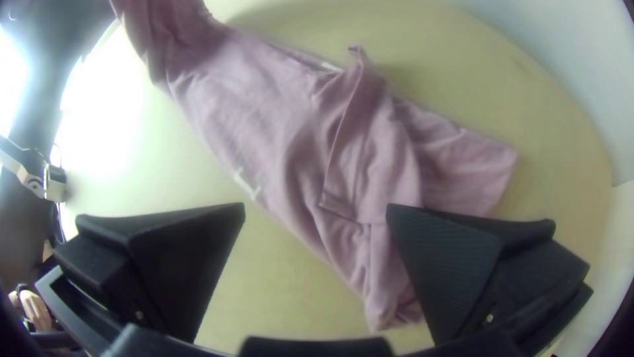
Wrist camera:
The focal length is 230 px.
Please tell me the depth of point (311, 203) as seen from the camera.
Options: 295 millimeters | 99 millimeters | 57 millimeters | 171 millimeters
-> 171 millimeters
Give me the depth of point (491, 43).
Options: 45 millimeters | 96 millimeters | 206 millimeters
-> 206 millimeters
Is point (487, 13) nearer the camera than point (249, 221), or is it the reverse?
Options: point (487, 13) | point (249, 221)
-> point (249, 221)
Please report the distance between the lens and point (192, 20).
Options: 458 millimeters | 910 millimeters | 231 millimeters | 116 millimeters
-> 231 millimeters
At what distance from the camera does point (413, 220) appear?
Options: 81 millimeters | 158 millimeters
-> 81 millimeters
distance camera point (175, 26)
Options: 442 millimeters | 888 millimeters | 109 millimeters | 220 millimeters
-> 220 millimeters
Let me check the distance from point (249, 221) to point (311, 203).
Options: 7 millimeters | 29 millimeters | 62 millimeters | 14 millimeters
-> 62 millimeters
